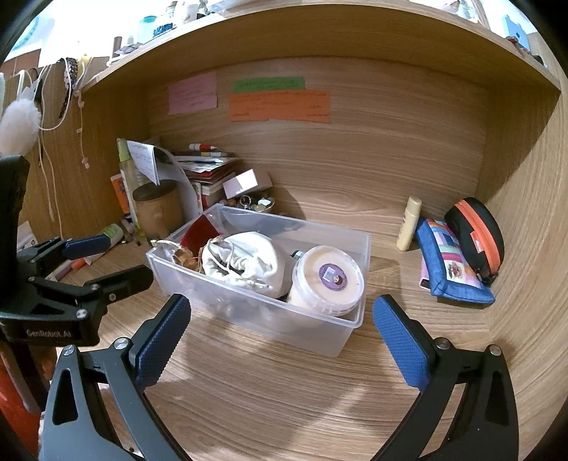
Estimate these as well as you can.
Of the round white tub seen at <328, 280> and the spot at <241, 214>, the camera is closer to the round white tub seen at <328, 280>.
The distance from the white cloth bag seen at <245, 262> to the round white tub seen at <328, 280> is 3 inches.
Measured from the camera, the white cloth bag seen at <245, 262> is 8 inches away.
The z-distance from the camera to the spot at <245, 235> is 10 inches.
From the viewpoint of this photo, the spot at <449, 331> is 8 inches away.
The picture puts the spot at <279, 87> at a depth of 14 inches.
Seen from the camera, the spot at <320, 281> lies at a depth of 7 inches.
The camera sees the spot at <168, 143> at a depth of 19 inches.
